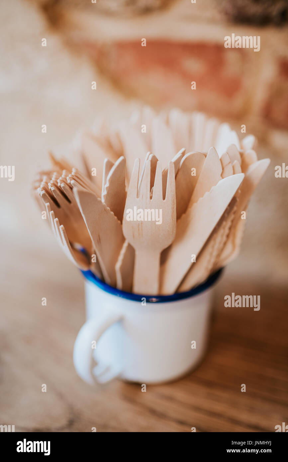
| length (the blue rim on mug near (152, 297)) | 8.2 cm |
| distance from the white enamel mug near (141, 333) to the mug handle near (87, 350) | 4.0 cm |
| farther from lens, the mug handle near (87, 350) or the pink brick near (177, 74) | the pink brick |
| width (the wooden fork near (150, 229)) | 3.0 cm |
